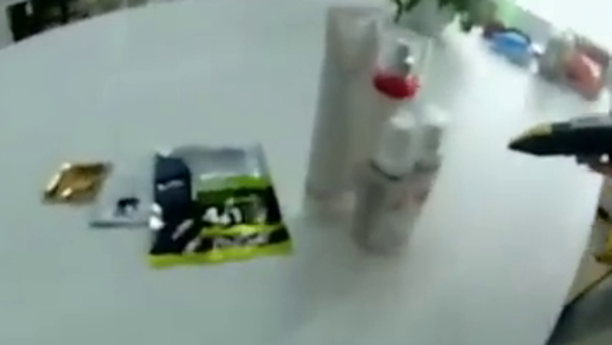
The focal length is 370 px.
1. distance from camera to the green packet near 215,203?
about 33.5 centimeters
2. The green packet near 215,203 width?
about 11.5 centimeters
